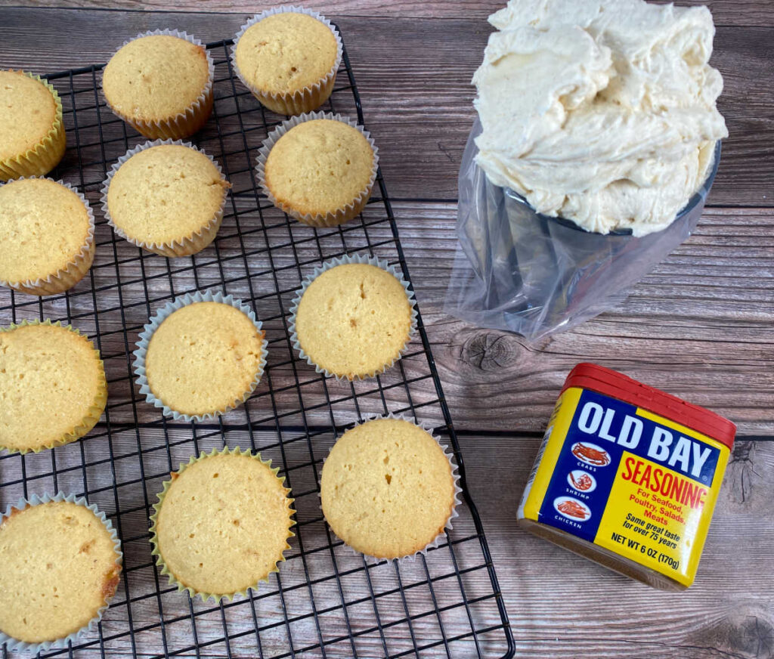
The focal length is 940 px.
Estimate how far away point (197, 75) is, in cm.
51.5
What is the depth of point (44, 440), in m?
0.465
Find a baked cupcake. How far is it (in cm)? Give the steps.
Pixel: (221, 524)
Opposite edges: (184, 589), (260, 456)
Size in the image = √((260 - 184)² + (589 - 456)²) = 153 px
Actual size ≈ 7.3 cm
Depth = focal length · actual size / size in the image = 940 · 7.3 / 153 = 44.8 cm
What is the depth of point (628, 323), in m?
0.513
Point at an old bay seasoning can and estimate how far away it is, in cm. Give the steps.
Pixel: (627, 476)
Opposite edges: (574, 368), (685, 586)
Size in the image = √((685 - 574)² + (586 - 368)²) = 245 px
Actual size ≈ 11.2 cm
Depth = focal length · actual size / size in the image = 940 · 11.2 / 245 = 43.0 cm
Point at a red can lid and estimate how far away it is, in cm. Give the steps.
Pixel: (651, 400)
Opposite edges: (573, 369), (735, 433)
Size in the image = √((735 - 573)² + (433 - 369)²) = 174 px
Actual size ≈ 8.1 cm
Depth = focal length · actual size / size in the image = 940 · 8.1 / 174 = 43.8 cm
